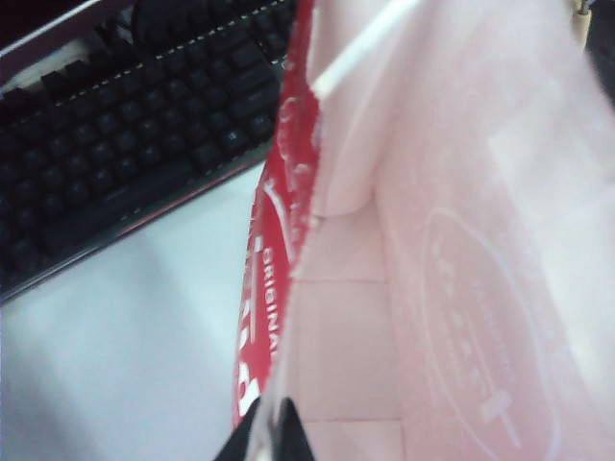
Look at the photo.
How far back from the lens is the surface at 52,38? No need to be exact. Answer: 24cm
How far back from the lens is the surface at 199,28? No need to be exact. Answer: 37cm
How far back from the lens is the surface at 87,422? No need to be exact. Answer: 31cm
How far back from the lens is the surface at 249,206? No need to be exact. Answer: 37cm
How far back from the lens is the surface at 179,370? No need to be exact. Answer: 32cm
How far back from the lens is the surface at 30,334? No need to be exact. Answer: 32cm
